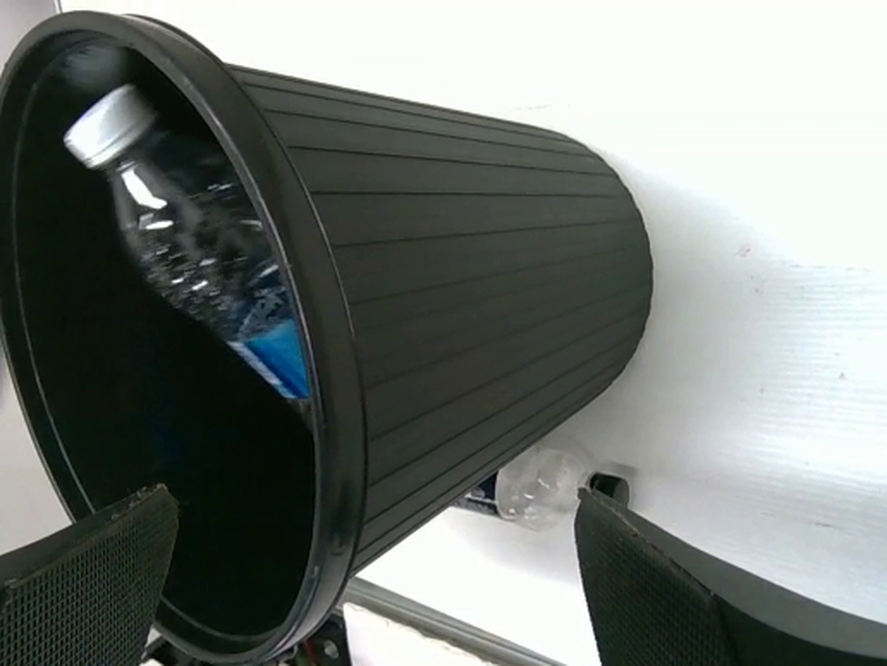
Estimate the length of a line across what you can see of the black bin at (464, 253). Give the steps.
Real span ~ 25.2 cm
Edge pixels: (36, 442), (441, 109)
Apparent span = sqrt((441 - 36)**2 + (442 - 109)**2) = 524 px
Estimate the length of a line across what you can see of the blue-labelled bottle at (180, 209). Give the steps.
Real span ~ 14.7 cm
Edge pixels: (112, 94), (293, 398)
Apparent span = sqrt((293 - 112)**2 + (398 - 94)**2) = 354 px
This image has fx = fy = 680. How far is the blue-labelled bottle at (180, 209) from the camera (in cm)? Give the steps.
Depth = focal length * real span / apparent span = 680 * 14.7 / 354 = 28.2 cm
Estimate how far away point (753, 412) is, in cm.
35.9
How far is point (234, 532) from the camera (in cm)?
34.1
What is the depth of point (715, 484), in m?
0.384
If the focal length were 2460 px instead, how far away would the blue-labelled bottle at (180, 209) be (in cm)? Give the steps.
Depth = focal length * real span / apparent span = 2460 * 14.7 / 354 = 102.2 cm
